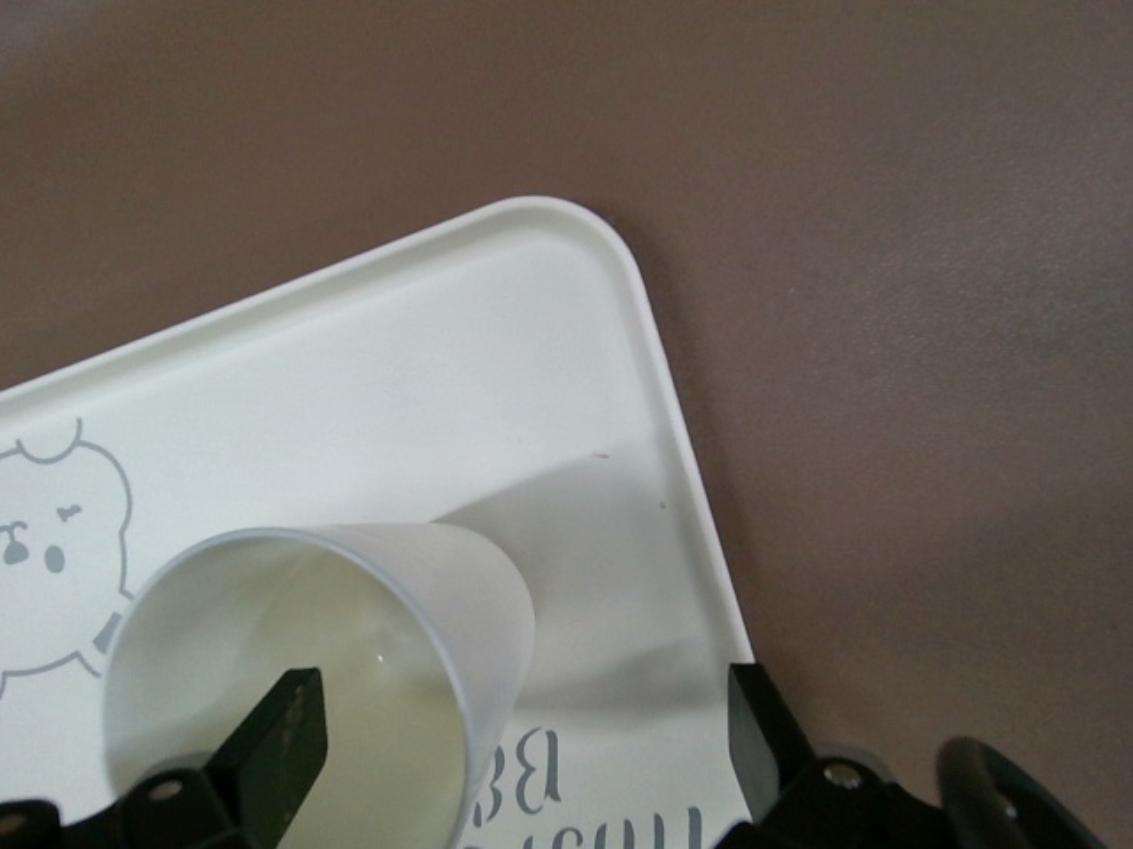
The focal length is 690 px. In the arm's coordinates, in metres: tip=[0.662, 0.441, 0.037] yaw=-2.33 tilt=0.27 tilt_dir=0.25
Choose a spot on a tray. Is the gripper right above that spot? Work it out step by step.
Tray: at (466, 375)
Going straight down, the gripper lands at: (525, 676)
Error right in the picture ≈ -0.026 m
Error up in the picture ≈ 0.076 m
Picture right, in the arm's axes = (cos(yaw), sin(yaw)) = (cos(-2.33), sin(-2.33)) = (-0.688, -0.725)
Picture up, in the arm's axes = (-sin(yaw), cos(yaw)) = (0.725, -0.688)
Move = error right × picture right + error up × picture up = -0.026 × (-0.688, -0.725) + 0.076 × (0.725, -0.688) = (0.073, -0.033) m
Goal = tip + move = (0.662, 0.441) + (0.073, -0.033) = (0.735, 0.408) m
Distance to move = √(0.073² + (-0.033)²) = 0.080 m
Lined up (within 0.02 m)? 0.080 ≥ 0.02, so no
